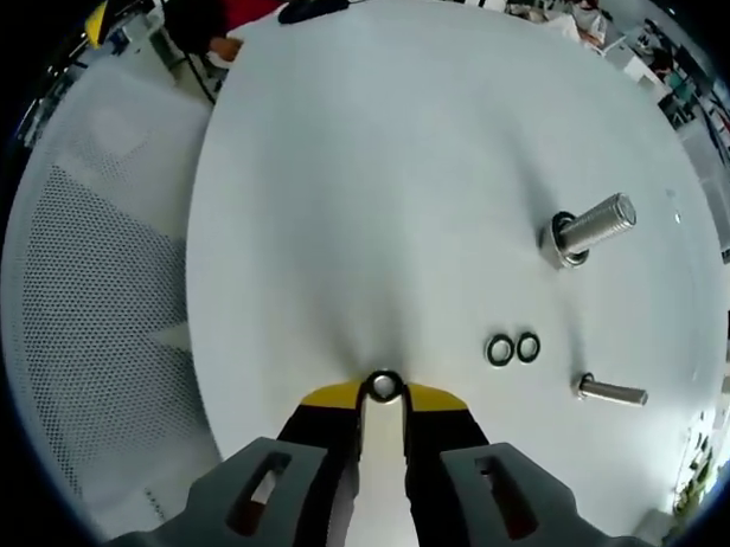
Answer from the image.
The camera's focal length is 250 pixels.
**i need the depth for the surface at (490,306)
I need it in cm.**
12.2 cm

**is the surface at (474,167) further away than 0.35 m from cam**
No

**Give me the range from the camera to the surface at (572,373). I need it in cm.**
11.0 cm

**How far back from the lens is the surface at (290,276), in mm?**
130 mm

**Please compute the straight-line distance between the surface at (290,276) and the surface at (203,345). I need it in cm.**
7.2 cm

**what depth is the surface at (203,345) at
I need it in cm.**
12.5 cm

